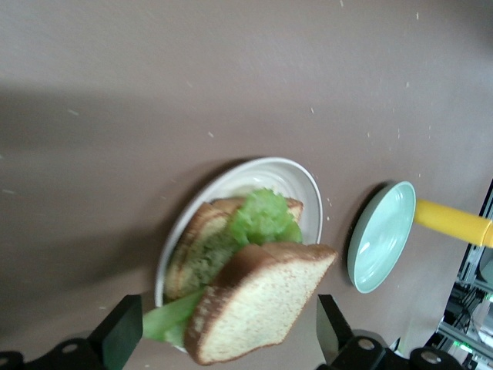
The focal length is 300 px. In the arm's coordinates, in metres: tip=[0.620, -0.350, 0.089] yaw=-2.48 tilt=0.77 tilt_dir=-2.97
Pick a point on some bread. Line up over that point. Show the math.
Bread: at (247, 311)
Spot straight below the gripper: (168, 243)
Gap right in the picture ≈ 0.033 m
Gap up in the picture ≈ -0.052 m
Picture right, in the arm's axes = (cos(yaw), sin(yaw)) = (cos(-2.48), sin(-2.48)) = (-0.789, -0.614)
Picture up, in the arm's axes = (-sin(yaw), cos(yaw)) = (0.614, -0.789)
Move = gap right * picture right + gap up * picture up = 0.033 * (-0.789, -0.614) + (-0.052) * (0.614, -0.789) = (-0.058, 0.021) m
Goal = tip + move = (0.620, -0.350) + (-0.058, 0.021) = (0.562, -0.329) m
Length of the move = sqrt((-0.058)^2 + 0.021^2) = 0.062 m
Already lined up (within 0.02 m)? 0.062 >= 0.02, so no
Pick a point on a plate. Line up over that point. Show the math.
Plate: at (382, 227)
Spot straight below the gripper: (168, 243)
Gap right in the picture ≈ 0.397 m
Gap up in the picture ≈ -0.159 m, ignoring height (the point only appears above the landing spot because of the viewpoint)
Picture right, in the arm's axes = (cos(yaw), sin(yaw)) = (cos(-2.48), sin(-2.48)) = (-0.789, -0.614)
Picture up, in the arm's axes = (-sin(yaw), cos(yaw)) = (0.614, -0.789)
Move = gap right * picture right + gap up * picture up = 0.397 * (-0.789, -0.614) + (-0.159) * (0.614, -0.789) = (-0.411, -0.118) m
Goal = tip + move = (0.620, -0.350) + (-0.411, -0.118) = (0.209, -0.468) m
Length of the move = sqrt((-0.411)^2 + (-0.118)^2) = 0.428 m
Already lined up (within 0.02 m)? 0.428 >= 0.02, so no
